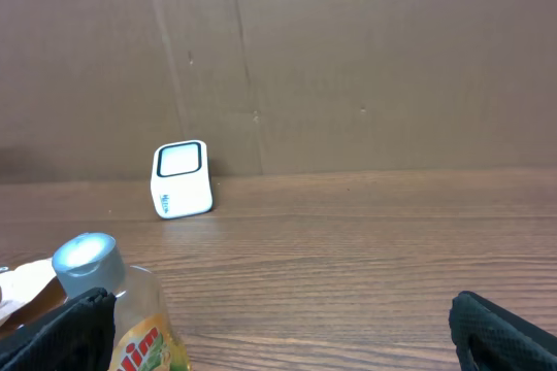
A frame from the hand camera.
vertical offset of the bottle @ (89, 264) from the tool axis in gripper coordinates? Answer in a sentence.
Move the gripper 1.5 inches down.
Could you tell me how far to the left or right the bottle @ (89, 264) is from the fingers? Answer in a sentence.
It comes to 4.1 inches left.
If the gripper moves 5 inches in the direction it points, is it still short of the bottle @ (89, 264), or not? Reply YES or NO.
NO.
